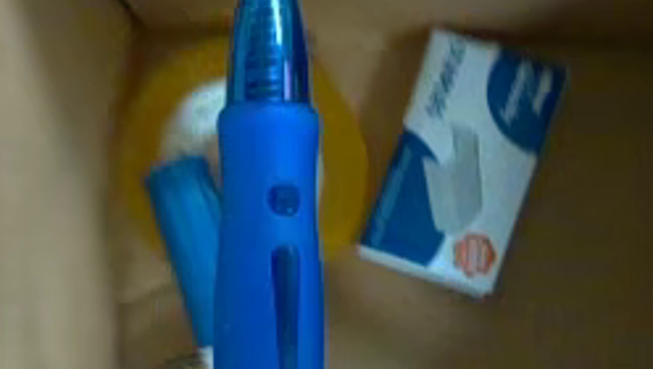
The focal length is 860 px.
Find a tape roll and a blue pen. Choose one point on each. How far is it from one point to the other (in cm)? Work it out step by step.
Tape roll: pixel (167, 127), depth: about 19.4 cm
Blue pen: pixel (267, 322), depth: about 8.6 cm
Offset in the image plane: about 4.5 cm
Depth offset = 19.4 - 8.6 = 10.8 cm
Distance = sqrt(offset in the image plane^2 + depth offset^2) = sqrt(4.5^2 + 10.8^2) = 11.7 cm
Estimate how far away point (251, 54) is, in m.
0.088
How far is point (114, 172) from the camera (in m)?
0.195
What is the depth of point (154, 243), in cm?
20.0
